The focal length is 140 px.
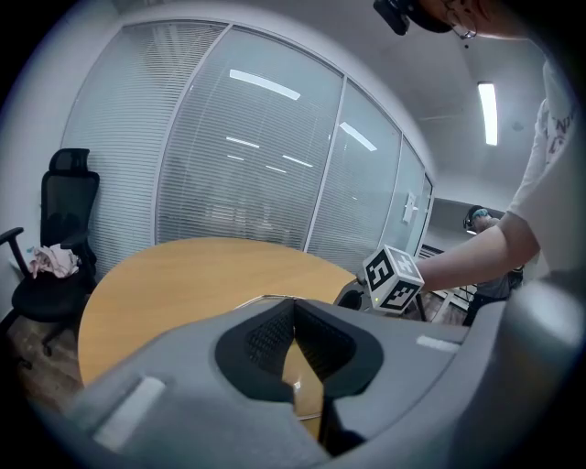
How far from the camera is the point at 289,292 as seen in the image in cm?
42.4

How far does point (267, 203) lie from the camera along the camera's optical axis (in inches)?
36.50

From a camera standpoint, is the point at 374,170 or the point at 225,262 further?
the point at 374,170

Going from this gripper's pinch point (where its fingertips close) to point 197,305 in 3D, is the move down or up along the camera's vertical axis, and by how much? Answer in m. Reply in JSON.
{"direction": "down", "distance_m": 0.122}

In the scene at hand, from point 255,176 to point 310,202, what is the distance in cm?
45.6

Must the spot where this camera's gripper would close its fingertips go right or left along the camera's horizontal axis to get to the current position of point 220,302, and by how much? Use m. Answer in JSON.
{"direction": "left", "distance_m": 0.190}

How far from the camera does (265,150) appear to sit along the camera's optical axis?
2.705 feet

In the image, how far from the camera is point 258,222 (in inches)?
36.79

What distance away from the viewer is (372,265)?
0.220 m

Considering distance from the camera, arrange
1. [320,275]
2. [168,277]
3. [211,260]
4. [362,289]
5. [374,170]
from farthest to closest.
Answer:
[374,170]
[320,275]
[211,260]
[168,277]
[362,289]

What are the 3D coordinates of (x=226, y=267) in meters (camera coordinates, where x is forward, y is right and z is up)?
(0.482, -0.248, -0.134)

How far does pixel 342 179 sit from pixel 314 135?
43.9 cm

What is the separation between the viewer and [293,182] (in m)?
0.961

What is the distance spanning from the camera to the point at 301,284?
49.0 cm

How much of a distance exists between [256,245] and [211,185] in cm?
47.0

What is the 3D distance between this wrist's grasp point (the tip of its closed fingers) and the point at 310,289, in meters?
0.394

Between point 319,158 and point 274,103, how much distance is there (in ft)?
1.720

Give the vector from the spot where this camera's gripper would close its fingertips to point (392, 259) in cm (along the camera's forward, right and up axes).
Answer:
(6.9, 14.1, 1.1)

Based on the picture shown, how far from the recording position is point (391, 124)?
1.244m

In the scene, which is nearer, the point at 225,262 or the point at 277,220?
the point at 225,262

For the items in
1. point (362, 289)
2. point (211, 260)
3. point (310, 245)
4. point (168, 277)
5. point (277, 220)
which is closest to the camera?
point (362, 289)

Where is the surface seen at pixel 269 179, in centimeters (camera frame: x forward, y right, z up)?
(88.8, -15.4, 35.2)

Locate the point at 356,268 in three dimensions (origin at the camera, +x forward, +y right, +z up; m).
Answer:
(1.522, 0.757, -0.445)

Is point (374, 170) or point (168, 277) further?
point (374, 170)

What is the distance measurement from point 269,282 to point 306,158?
2.919 ft

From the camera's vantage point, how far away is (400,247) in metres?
1.973

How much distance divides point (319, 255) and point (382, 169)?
1.186 meters
